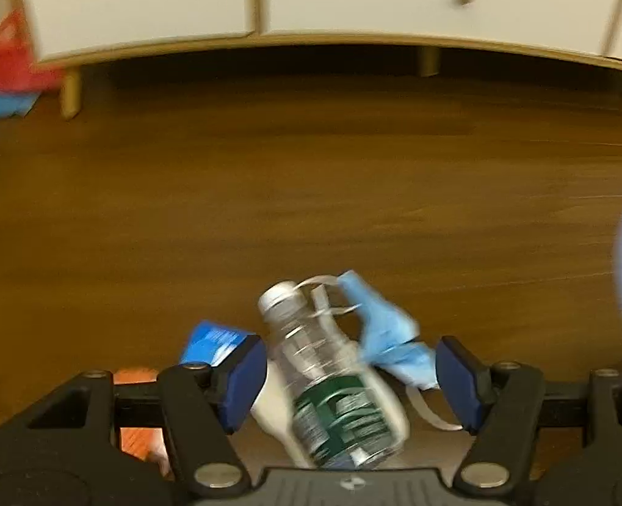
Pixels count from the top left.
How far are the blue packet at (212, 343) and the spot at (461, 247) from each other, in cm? 27.0 cm.
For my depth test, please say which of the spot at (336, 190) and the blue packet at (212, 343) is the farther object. The spot at (336, 190).
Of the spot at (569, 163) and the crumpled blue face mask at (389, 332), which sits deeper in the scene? The spot at (569, 163).
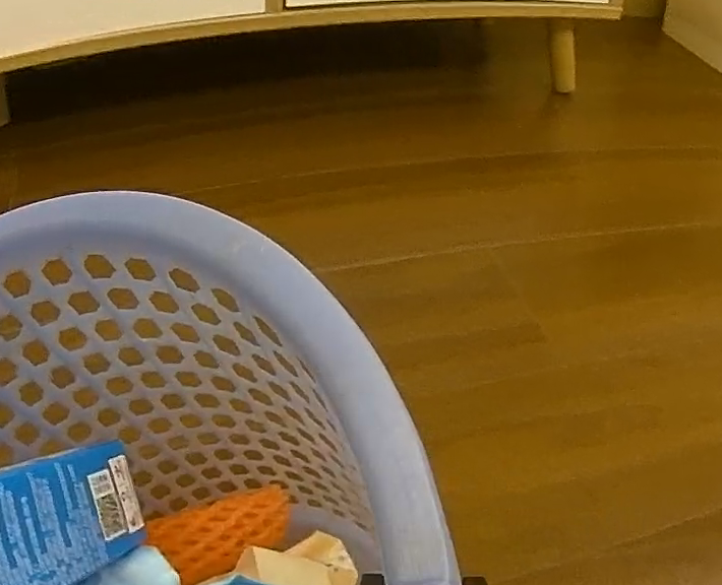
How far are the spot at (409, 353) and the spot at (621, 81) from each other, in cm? 61.6 cm.
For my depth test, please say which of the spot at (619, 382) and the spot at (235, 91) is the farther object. The spot at (235, 91).
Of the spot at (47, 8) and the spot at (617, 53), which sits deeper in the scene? The spot at (617, 53).
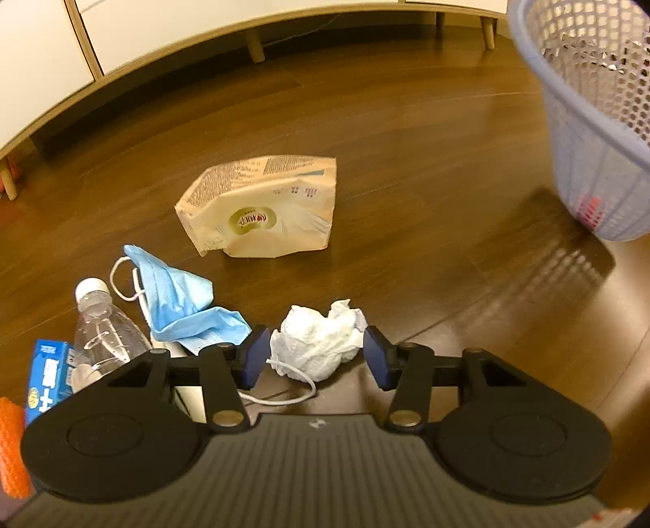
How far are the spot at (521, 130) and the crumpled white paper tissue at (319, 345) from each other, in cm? 41.9 cm.
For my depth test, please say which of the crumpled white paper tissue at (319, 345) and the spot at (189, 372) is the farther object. The crumpled white paper tissue at (319, 345).
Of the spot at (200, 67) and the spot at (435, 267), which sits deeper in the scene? The spot at (200, 67).
